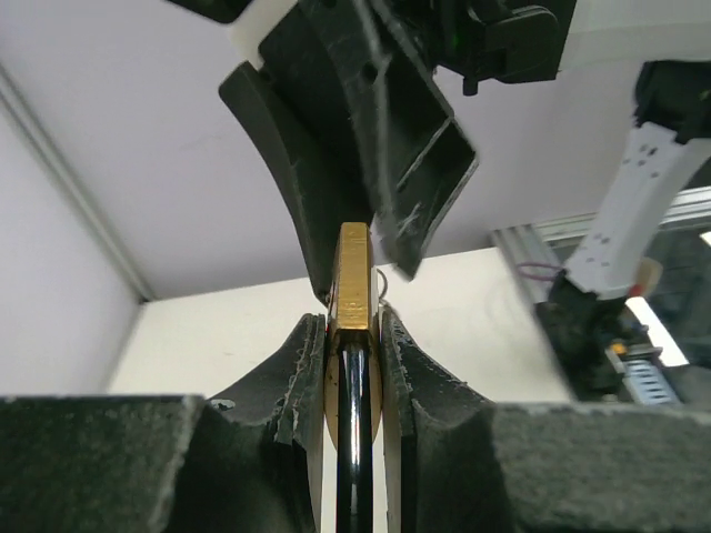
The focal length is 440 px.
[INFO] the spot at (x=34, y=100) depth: 66.0cm
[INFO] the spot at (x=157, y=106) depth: 67.4cm
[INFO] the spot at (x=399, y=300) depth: 76.5cm
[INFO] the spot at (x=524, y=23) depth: 24.5cm
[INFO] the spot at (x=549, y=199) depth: 82.7cm
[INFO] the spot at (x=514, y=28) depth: 24.6cm
